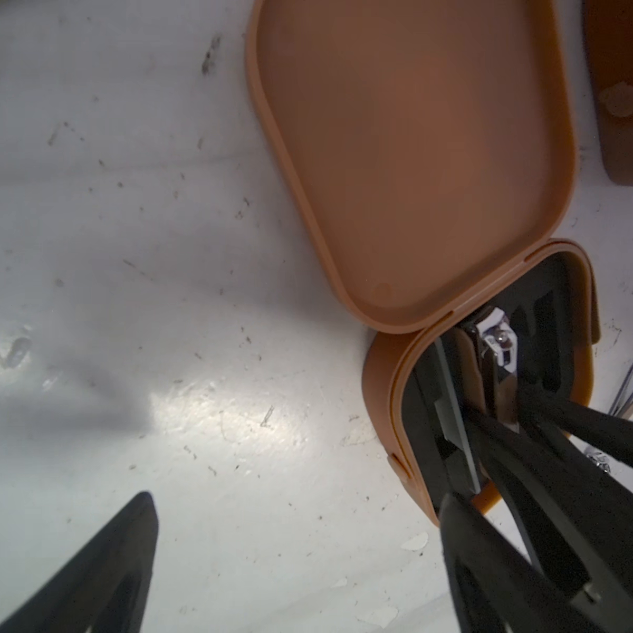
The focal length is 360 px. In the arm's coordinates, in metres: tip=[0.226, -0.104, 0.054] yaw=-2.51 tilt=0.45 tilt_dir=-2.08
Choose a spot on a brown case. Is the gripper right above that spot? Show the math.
Brown case: at (412, 97)
Where the gripper would land: (260, 428)
Gap right in the image ≈ 0.051 m
Gap up in the image ≈ 0.104 m
Image right, in the arm's axes = (cos(yaw), sin(yaw)) = (cos(-2.51), sin(-2.51)) = (-0.807, -0.590)
Image up, in the arm's axes = (-sin(yaw), cos(yaw)) = (0.590, -0.807)
Move = gap right × image right + gap up × image up = 0.051 × (-0.807, -0.590) + 0.104 × (0.590, -0.807) = (0.020, -0.114) m
Target = tip + move = (0.226, -0.104) + (0.020, -0.114) = (0.246, -0.218) m
Distance to move = √(0.020² + (-0.114)²) = 0.116 m
Lined up (within 0.02 m)? 0.116 ≥ 0.02, so no
